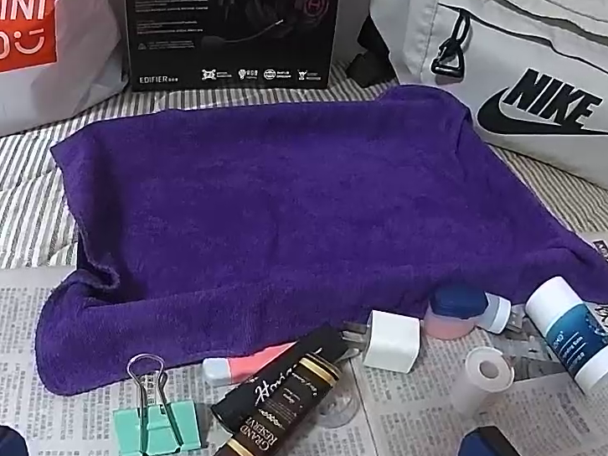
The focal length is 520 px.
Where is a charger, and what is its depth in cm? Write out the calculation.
Pixel: (394, 340)
Opposite edges: (375, 367), (386, 312)
Size in the image = sqrt((386 - 375)^2 + (367 - 312)^2) = 56 px
Physical size ≈ 3.2 cm
Depth = focal length * physical size / size in the image = 520 * 3.2 / 56 = 29.7 cm
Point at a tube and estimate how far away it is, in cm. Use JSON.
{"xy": [276, 414], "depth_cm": 24.6}
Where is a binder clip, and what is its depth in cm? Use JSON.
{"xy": [161, 427], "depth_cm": 24.8}
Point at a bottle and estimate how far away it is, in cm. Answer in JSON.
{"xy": [569, 330], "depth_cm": 27.6}
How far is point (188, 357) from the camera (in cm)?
28.2
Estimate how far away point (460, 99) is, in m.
0.440
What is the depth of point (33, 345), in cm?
29.3
